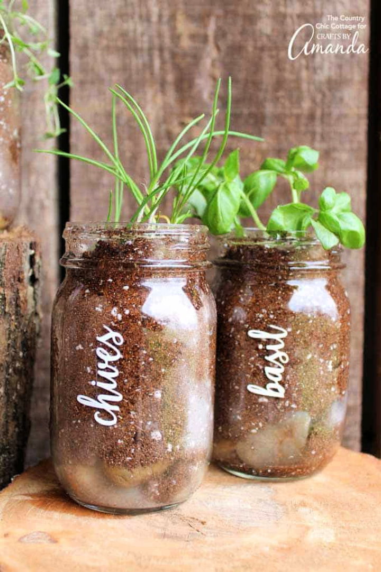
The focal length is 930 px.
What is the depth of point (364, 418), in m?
0.602
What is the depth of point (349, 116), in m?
0.572
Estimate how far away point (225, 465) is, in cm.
49.9
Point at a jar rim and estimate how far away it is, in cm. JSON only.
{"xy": [135, 245], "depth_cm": 43.6}
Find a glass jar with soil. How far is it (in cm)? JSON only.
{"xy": [133, 365], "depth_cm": 43.2}
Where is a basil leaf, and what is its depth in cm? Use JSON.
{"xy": [223, 208], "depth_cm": 47.4}
